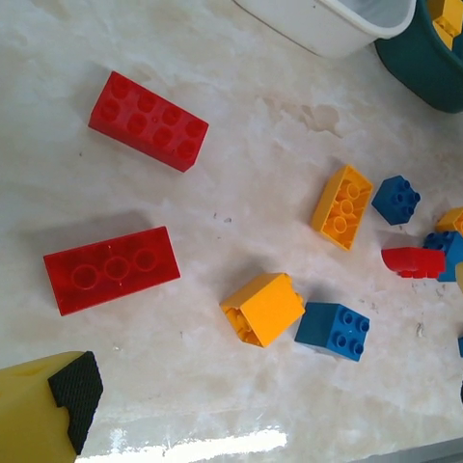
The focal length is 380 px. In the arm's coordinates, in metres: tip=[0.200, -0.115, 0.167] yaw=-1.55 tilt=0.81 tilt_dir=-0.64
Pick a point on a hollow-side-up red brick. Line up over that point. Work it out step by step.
Hollow-side-up red brick: pixel (111, 270)
Spot straight below the gripper: (135, 326)
Gap right in the picture ≈ -0.019 m
Gap up in the picture ≈ 0.030 m
Picture right, in the arm's axes = (cos(yaw), sin(yaw)) = (cos(-1.55), sin(-1.55)) = (0.021, -1.000)
Picture up, in the arm's axes = (-sin(yaw), cos(yaw)) = (1.000, 0.021)
Move = gap right * picture right + gap up * picture up = -0.019 * (0.021, -1.000) + 0.030 * (1.000, 0.021) = (0.030, 0.020) m
New position = tip + move = (0.200, -0.115) + (0.030, 0.020) = (0.230, -0.095) m
Length of the move = sqrt(0.030^2 + 0.020^2) = 0.036 m
Lined up before moving (within 0.02 m)? 0.036 >= 0.02, so no
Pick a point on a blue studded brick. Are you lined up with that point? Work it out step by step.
Blue studded brick: pixel (333, 330)
Spot straight below the gripper: (135, 326)
Gap right in the picture ≈ 0.119 m
Gap up in the picture ≈ -0.005 m
Picture right, in the arm's axes = (cos(yaw), sin(yaw)) = (cos(-1.55), sin(-1.55)) = (0.021, -1.000)
Picture up, in the arm's axes = (-sin(yaw), cos(yaw)) = (1.000, 0.021)
Move = gap right * picture right + gap up * picture up = 0.119 * (0.021, -1.000) + (-0.005) * (1.000, 0.021) = (-0.003, -0.119) m
New position = tip + move = (0.200, -0.115) + (-0.003, -0.119) = (0.197, -0.234) m
Length of the move = sqrt((-0.003)^2 + (-0.119)^2) = 0.119 m
Lined up (within 0.02 m)? 0.119 >= 0.02, so no
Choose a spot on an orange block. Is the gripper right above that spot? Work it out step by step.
Orange block: pixel (261, 309)
Spot straight below the gripper: (135, 326)
Gap right in the picture ≈ 0.068 m
Gap up in the picture ≈ 0.010 m
Picture right, in the arm's axes = (cos(yaw), sin(yaw)) = (cos(-1.55), sin(-1.55)) = (0.021, -1.000)
Picture up, in the arm's axes = (-sin(yaw), cos(yaw)) = (1.000, 0.021)
Move = gap right * picture right + gap up * picture up = 0.068 * (0.021, -1.000) + 0.010 * (1.000, 0.021) = (0.011, -0.068) m
New position = tip + move = (0.200, -0.115) + (0.011, -0.068) = (0.211, -0.183) m
Length of the move = sqrt(0.011^2 + (-0.068)^2) = 0.069 m
Lined up (within 0.02 m)? 0.069 >= 0.02, so no
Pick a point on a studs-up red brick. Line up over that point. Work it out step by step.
Studs-up red brick: pixel (148, 121)
Spot straight below the gripper: (135, 326)
Gap right in the picture ≈ -0.006 m (measured parallel to the ground, though from here the point appears right of the landing spot)
Gap up in the picture ≈ 0.120 m
Picture right, in the arm's axes = (cos(yaw), sin(yaw)) = (cos(-1.55), sin(-1.55)) = (0.021, -1.000)
Picture up, in the arm's axes = (-sin(yaw), cos(yaw)) = (1.000, 0.021)
Move = gap right * picture right + gap up * picture up = -0.006 * (0.021, -1.000) + 0.120 * (1.000, 0.021) = (0.120, 0.009) m
New position = tip + move = (0.200, -0.115) + (0.120, 0.009) = (0.320, -0.106) m
Length of the move = sqrt(0.120^2 + 0.009^2) = 0.120 m
Lined up before moving (within 0.02 m)? 0.120 >= 0.02, so no
